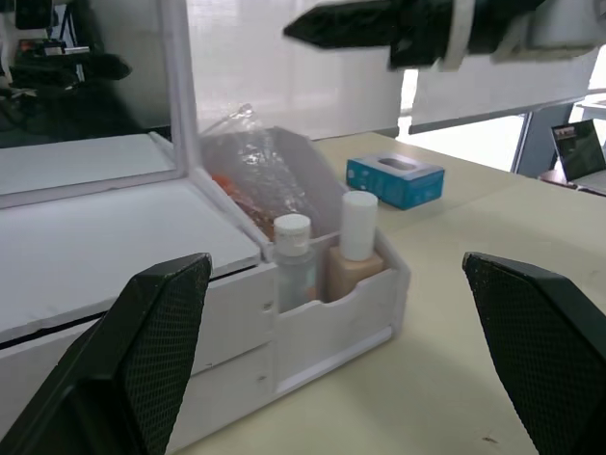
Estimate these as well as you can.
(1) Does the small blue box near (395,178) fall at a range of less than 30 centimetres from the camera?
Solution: no
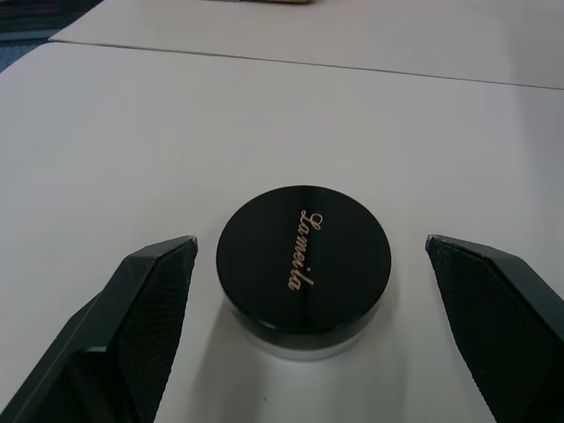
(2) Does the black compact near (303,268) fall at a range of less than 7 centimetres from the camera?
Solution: no
